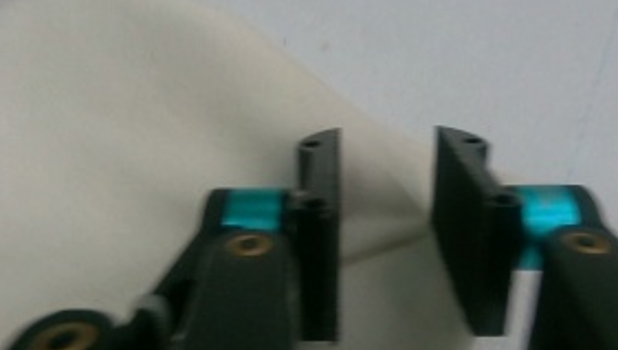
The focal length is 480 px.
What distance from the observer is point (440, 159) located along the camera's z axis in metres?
0.105

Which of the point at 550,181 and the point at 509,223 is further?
the point at 550,181

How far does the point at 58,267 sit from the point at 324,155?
0.064 metres

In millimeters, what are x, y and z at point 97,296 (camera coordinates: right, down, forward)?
(-45, 26, 105)

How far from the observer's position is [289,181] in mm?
121

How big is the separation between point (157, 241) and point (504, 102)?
4.20 inches

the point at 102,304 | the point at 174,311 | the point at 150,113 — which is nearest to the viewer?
the point at 174,311

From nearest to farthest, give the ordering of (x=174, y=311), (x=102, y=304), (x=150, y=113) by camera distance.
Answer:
(x=174, y=311) → (x=102, y=304) → (x=150, y=113)

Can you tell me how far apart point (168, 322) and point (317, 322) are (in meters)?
0.029

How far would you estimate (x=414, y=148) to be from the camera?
129 millimetres

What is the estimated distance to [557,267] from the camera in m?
0.067

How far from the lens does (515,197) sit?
0.080 metres

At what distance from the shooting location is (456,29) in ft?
0.503

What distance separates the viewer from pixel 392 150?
4.94 inches

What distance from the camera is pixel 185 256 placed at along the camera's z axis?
0.261ft

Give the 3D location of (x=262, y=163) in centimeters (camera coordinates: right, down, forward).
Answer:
(-1.2, -0.3, 12.4)

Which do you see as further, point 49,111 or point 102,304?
point 49,111

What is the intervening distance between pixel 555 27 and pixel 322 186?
11.6 centimetres

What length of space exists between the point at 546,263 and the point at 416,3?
11.2 cm

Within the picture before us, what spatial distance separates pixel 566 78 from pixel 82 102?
0.146 m

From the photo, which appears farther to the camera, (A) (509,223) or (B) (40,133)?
(B) (40,133)

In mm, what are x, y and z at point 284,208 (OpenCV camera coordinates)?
(-4, 6, 87)

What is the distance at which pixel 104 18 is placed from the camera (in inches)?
5.97
